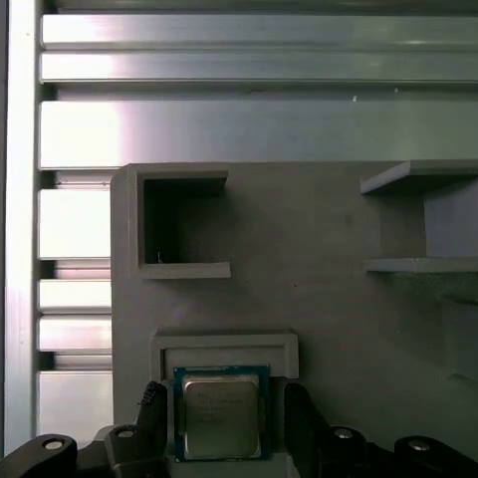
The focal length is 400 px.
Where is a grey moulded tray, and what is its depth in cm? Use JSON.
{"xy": [443, 209], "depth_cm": 15.6}
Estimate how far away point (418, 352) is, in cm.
16.7
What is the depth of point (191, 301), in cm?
16.7
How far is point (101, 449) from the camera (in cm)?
10.5
